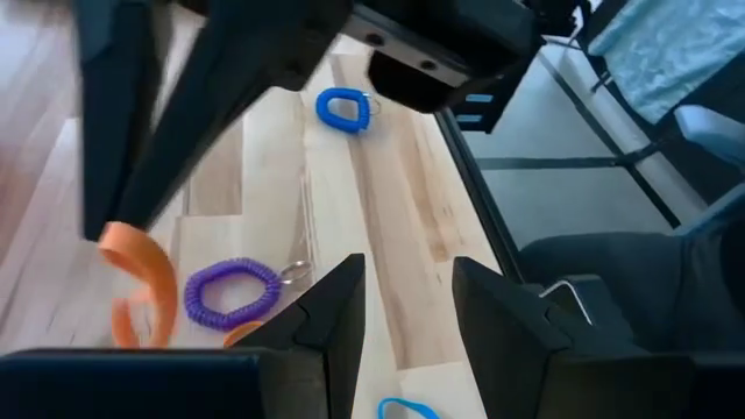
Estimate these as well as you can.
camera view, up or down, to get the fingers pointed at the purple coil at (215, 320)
down
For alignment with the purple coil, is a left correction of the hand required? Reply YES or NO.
YES
